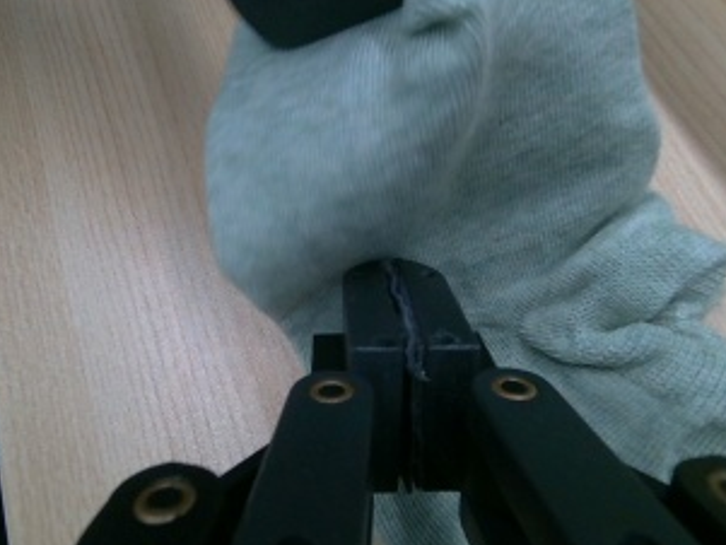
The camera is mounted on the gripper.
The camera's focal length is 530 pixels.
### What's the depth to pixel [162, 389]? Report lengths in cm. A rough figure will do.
I'd say 11 cm.

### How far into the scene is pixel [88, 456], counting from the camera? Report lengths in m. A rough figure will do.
I'd estimate 0.11 m.

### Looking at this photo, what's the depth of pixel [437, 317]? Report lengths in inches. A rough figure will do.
It's roughly 3 in from the lens.

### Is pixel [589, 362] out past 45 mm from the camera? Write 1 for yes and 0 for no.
1

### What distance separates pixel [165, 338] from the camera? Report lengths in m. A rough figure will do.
The camera is 0.12 m from pixel [165, 338].

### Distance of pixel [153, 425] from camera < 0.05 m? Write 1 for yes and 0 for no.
0

